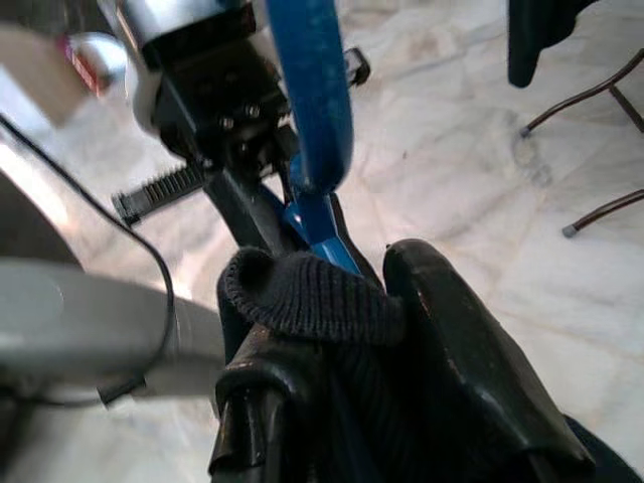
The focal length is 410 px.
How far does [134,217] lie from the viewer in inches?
6.45

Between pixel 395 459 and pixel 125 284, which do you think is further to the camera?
pixel 125 284

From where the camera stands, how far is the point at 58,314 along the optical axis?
26.9cm

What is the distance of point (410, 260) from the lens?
0.080 m

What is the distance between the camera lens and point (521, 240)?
97.3 centimetres

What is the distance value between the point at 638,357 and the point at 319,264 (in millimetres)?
984

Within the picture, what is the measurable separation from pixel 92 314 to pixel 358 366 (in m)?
0.276

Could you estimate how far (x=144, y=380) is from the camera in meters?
0.315

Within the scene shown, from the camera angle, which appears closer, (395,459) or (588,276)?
(395,459)

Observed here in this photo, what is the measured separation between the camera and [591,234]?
0.942 meters

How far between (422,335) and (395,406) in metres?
0.012

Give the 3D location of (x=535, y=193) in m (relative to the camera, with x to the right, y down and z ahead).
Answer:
(0.555, -0.109, 1.047)

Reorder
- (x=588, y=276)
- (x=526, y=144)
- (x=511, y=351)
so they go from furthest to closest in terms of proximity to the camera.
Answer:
(x=526, y=144) → (x=588, y=276) → (x=511, y=351)

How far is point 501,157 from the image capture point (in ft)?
3.805

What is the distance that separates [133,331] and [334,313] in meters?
0.280

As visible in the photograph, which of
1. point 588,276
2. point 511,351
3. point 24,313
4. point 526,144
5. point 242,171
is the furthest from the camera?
point 526,144

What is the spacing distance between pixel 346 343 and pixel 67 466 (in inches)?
43.97

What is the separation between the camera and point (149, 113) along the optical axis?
17.3 cm

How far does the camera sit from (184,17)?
14.3cm

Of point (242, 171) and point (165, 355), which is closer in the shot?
point (242, 171)

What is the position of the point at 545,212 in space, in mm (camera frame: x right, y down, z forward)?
(558, -57, 1003)

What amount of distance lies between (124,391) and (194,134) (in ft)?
0.769

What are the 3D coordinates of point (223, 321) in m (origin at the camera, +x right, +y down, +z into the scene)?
(-0.018, 0.016, 0.075)
